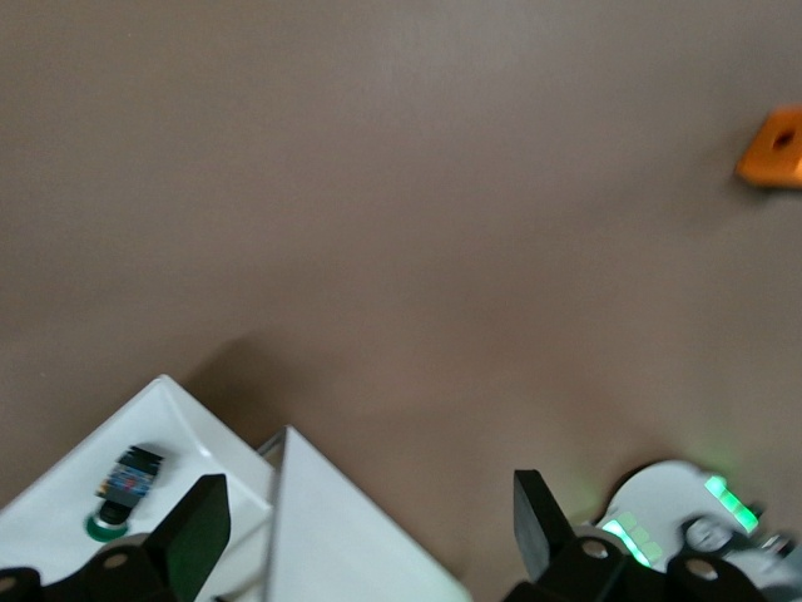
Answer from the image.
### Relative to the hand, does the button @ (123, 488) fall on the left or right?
Left.

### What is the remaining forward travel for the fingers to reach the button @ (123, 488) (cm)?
About 24.6 centimeters.

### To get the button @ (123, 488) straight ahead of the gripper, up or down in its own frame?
Down.

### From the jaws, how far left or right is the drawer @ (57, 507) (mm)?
Left: 303 millimeters.

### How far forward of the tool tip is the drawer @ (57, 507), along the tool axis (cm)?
About 26.0 centimeters.

